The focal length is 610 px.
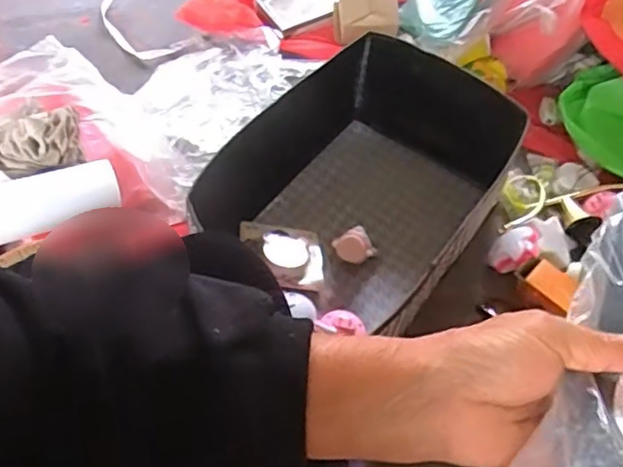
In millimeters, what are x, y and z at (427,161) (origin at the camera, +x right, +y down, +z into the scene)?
(194, -126, 1030)

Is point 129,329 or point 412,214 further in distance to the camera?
point 412,214

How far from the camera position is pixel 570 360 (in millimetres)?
284

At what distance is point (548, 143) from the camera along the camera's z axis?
3.307 ft

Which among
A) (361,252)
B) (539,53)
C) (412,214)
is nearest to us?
(361,252)

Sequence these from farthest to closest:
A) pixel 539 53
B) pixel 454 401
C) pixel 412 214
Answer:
1. pixel 539 53
2. pixel 412 214
3. pixel 454 401

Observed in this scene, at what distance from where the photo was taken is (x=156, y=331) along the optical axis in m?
0.29

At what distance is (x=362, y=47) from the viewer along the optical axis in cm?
92.4

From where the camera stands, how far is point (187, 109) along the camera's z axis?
0.98 m

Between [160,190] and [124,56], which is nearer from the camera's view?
[160,190]

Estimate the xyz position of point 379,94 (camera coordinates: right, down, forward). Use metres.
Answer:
(0.111, -0.235, 1.003)

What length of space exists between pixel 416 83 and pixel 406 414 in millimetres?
774

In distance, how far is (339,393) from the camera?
294mm

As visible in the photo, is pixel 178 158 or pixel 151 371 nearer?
pixel 151 371

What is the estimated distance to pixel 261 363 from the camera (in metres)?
0.29

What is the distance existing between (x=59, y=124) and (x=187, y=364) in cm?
62.9

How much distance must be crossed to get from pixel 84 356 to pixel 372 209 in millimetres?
698

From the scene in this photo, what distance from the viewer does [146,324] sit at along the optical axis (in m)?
0.29

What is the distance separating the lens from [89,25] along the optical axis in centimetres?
112.4

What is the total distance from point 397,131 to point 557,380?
794 millimetres

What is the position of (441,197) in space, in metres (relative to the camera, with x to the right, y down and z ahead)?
(0.201, -0.060, 0.957)

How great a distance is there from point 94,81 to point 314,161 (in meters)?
0.39

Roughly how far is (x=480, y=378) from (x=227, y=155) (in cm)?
56.0
